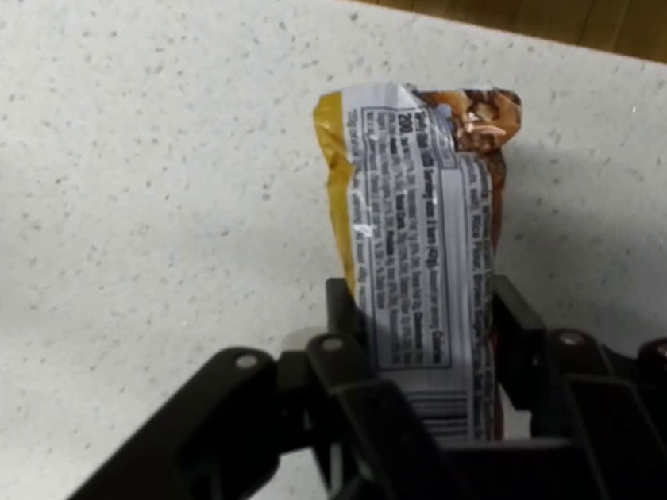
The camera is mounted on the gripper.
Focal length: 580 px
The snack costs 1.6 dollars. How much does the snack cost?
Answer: The snack costs 1.6 dollars.
Let me know the depth of the snack-bar packet at pixel (419, 233).
Answer: 14.0 centimeters.
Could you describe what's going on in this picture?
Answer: A black robotic gripper is positioned around a wrapped snack packet lying on a pale, speckled surface. The packet shows a grey back printed with small text, with yellow along one edge and a brown food picture at a corner. A strip of brown wood-like surface is visible at the top right.
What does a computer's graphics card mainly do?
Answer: It mainly produces the images that are shown on the screen.
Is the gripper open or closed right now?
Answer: Partly open, around the packet
How far off is the snack-bar packet at pixel (419, 233) from the point at (484, 155)?
Answer: 2.5 centimeters.
